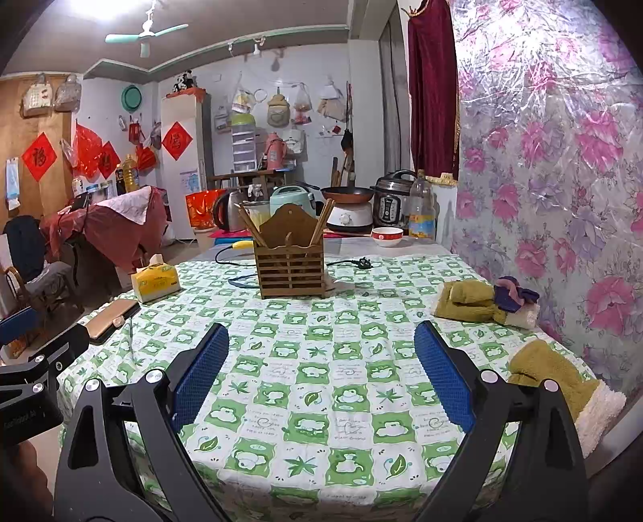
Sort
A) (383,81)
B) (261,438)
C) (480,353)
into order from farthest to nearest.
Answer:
(383,81) → (480,353) → (261,438)

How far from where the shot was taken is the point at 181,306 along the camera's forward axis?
0.483m

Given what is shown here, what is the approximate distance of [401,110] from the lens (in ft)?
6.949

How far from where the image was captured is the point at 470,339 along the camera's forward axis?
33.5cm

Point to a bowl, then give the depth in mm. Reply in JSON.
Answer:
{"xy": [386, 235], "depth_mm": 878}

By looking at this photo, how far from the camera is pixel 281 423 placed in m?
0.221

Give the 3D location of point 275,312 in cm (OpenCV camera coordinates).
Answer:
(-9.0, 10.9, 47.0)

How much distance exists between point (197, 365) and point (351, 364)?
0.278m

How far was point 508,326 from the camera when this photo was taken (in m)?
0.345

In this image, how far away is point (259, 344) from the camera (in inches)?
14.57

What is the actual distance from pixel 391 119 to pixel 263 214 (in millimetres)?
1829

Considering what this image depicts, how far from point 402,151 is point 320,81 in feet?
3.809

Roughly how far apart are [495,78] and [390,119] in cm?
198.7

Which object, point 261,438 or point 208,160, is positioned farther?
point 208,160

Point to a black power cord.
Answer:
(363,264)

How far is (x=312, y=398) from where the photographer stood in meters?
0.261

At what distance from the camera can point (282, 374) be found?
0.304 metres

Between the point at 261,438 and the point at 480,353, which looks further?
the point at 480,353

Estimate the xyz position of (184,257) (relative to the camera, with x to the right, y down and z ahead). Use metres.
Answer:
(-1.361, 0.006, 2.180)
